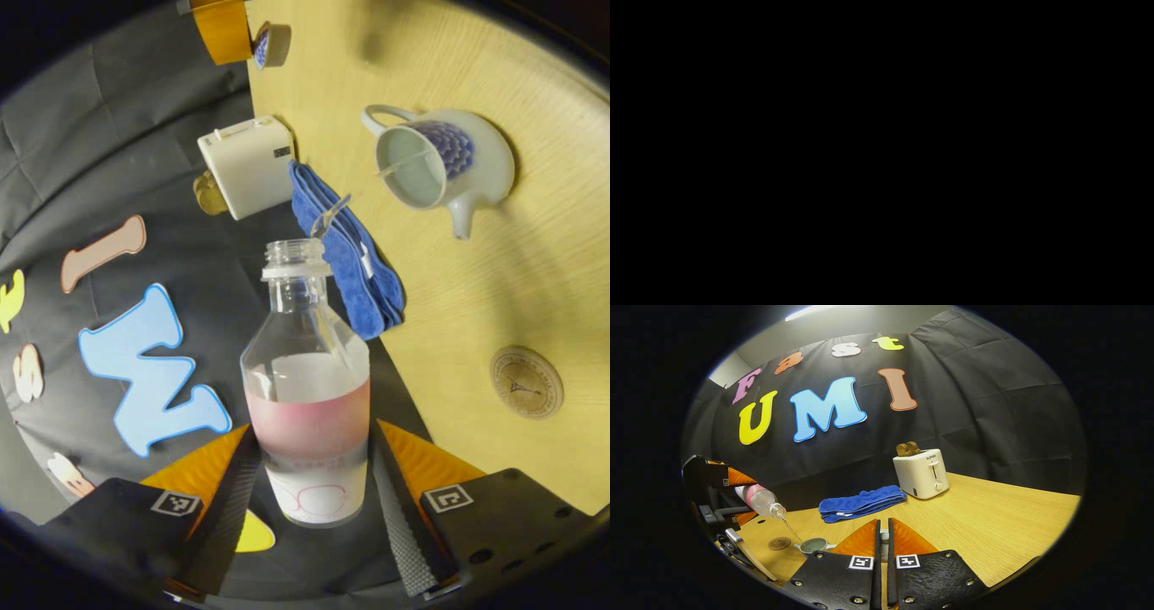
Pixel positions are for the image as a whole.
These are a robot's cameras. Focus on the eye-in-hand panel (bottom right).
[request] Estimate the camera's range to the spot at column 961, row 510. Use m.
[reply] approx. 0.270 m
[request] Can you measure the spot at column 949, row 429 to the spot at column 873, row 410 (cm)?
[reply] approx. 42.4 cm
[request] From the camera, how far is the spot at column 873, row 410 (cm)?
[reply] approx. 64.1 cm
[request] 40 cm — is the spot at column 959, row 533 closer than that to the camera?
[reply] yes
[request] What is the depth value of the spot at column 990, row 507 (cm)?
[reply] approx. 22.5 cm
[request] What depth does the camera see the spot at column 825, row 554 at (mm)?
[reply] approx. 63 mm
